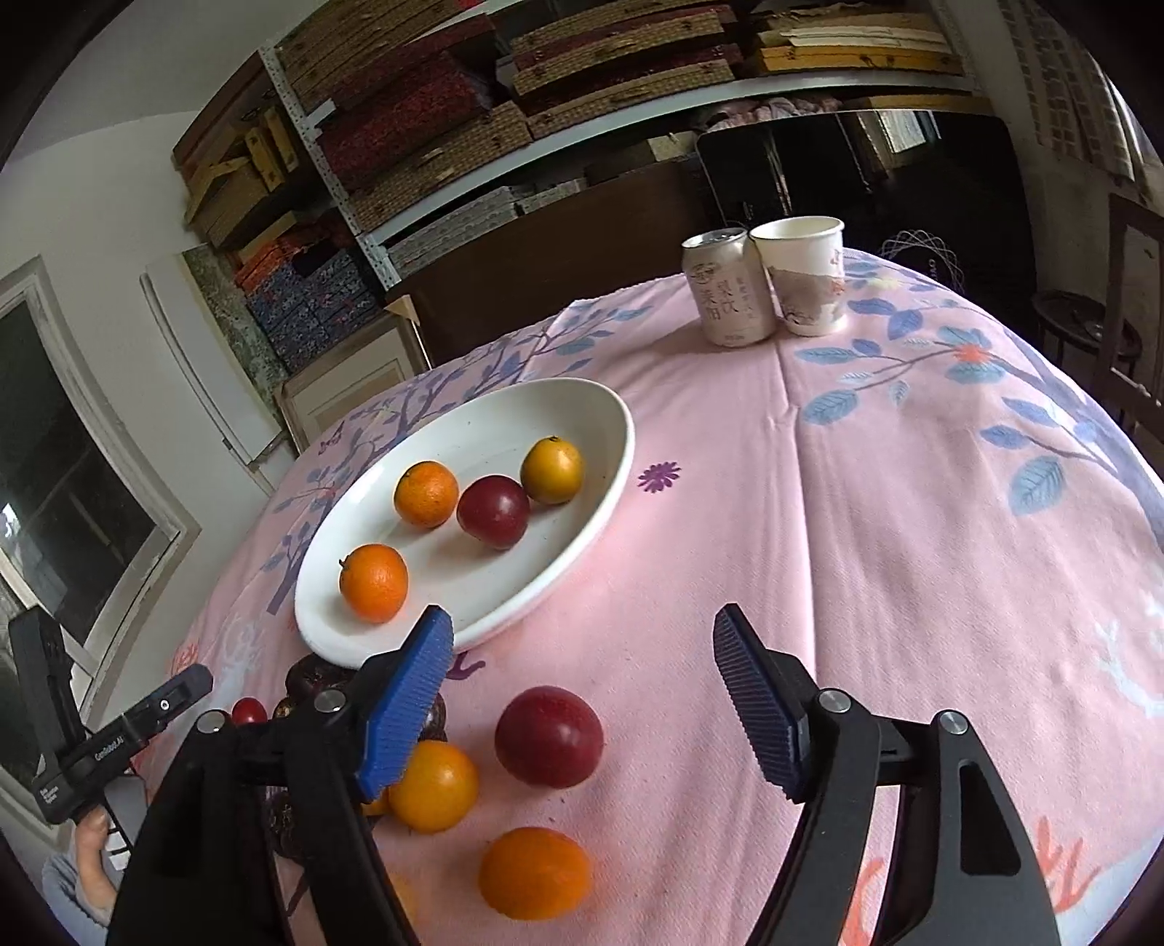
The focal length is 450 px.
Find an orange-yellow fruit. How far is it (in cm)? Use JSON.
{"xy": [434, 785], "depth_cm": 13.6}
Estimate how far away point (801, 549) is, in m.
0.180
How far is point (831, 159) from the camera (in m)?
1.543
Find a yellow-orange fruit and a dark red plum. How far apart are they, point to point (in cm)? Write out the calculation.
Yellow-orange fruit: pixel (551, 469), depth ≈ 24.5 cm
Dark red plum: pixel (492, 511), depth ≈ 23.5 cm
Gap in the image plane ≈ 3.8 cm
Depth gap = 24.5 - 23.5 = 1.0 cm
Total distance = sqrt(gap in the image plane^2 + depth gap^2) = sqrt(3.8^2 + 1.0^2) = 3.9 cm
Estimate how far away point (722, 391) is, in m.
0.296
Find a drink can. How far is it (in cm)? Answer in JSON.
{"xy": [727, 287], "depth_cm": 30.0}
